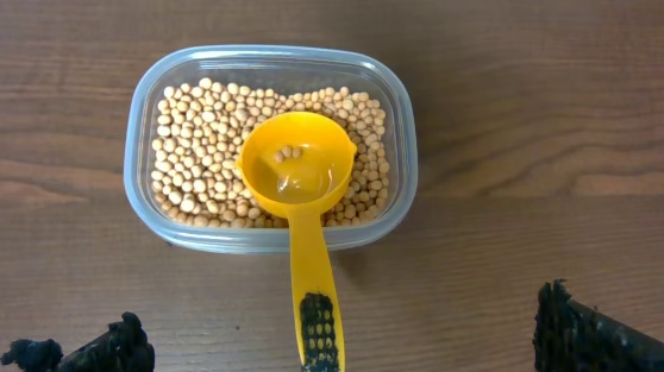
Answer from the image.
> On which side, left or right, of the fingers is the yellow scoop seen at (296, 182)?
left
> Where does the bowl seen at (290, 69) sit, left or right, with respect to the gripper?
left
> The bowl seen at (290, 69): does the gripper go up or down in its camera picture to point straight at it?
up
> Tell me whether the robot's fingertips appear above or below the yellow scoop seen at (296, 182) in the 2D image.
Below
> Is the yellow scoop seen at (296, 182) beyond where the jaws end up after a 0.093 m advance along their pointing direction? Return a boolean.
True
